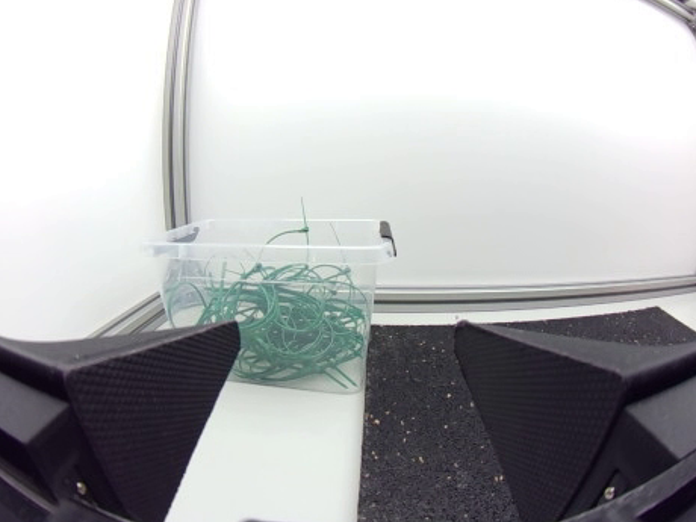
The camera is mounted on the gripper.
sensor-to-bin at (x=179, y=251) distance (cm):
33
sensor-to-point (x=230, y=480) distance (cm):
24
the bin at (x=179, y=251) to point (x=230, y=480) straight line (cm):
23
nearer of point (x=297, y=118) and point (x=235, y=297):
point (x=235, y=297)
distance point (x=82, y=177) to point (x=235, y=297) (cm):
29
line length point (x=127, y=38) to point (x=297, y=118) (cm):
35
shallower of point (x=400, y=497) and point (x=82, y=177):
point (x=400, y=497)
